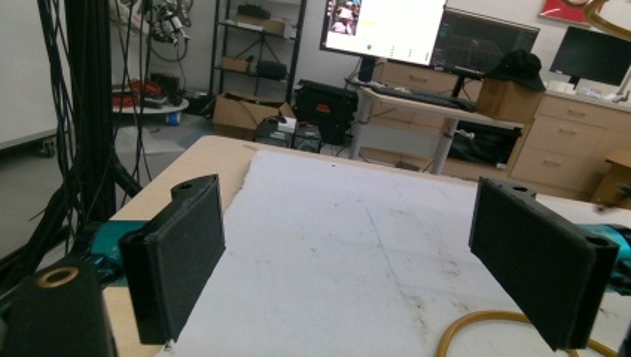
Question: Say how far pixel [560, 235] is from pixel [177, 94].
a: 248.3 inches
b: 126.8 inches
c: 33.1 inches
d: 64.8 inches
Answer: b

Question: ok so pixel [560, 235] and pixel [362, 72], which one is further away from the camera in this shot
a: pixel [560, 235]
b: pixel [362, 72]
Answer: b

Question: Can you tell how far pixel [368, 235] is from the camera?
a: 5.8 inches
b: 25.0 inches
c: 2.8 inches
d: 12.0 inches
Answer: d

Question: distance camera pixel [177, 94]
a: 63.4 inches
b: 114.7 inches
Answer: b

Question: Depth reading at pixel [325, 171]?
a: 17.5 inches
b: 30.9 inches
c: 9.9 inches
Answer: a

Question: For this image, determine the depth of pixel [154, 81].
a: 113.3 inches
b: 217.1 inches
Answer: a

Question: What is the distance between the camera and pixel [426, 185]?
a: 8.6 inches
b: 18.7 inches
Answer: b

